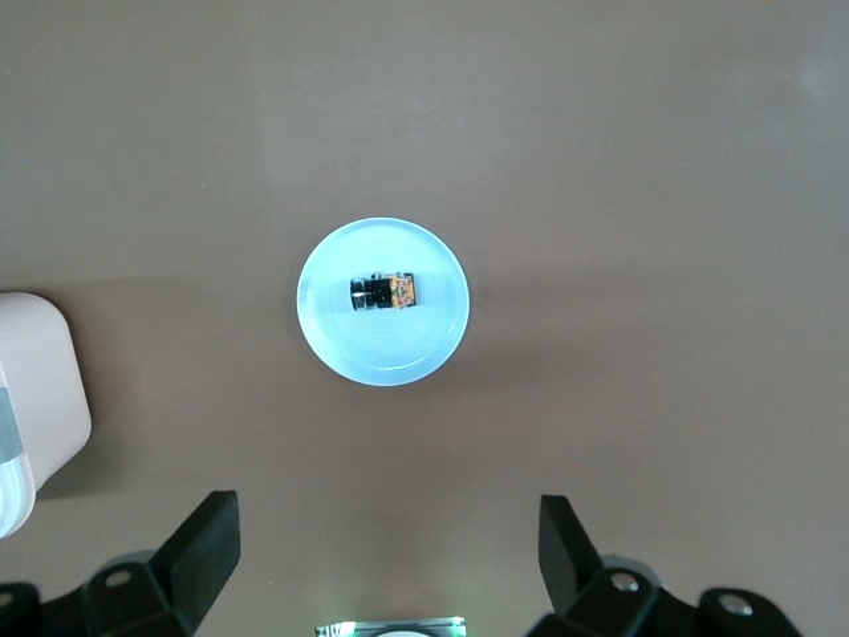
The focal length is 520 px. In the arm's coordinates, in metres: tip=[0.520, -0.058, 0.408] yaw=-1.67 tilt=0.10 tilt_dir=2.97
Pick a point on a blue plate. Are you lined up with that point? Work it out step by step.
Blue plate: pixel (438, 333)
Spot straight below the gripper: (416, 296)
Gap right in the picture ≈ 0.023 m
Gap up in the picture ≈ -0.043 m
Picture right, in the arm's axes = (cos(yaw), sin(yaw)) = (cos(-1.67), sin(-1.67)) = (-0.099, -0.995)
Picture up, in the arm's axes = (-sin(yaw), cos(yaw)) = (0.995, -0.099)
Move = gap right × picture right + gap up × picture up = 0.023 × (-0.099, -0.995) + (-0.043) × (0.995, -0.099) = (-0.045, -0.019) m
New position = tip + move = (0.520, -0.058) + (-0.045, -0.019) = (0.475, -0.077) m
Length of the move = √((-0.045)² + (-0.019)²) = 0.049 m
Lined up (within 0.02 m)? 0.049 ≥ 0.02, so no
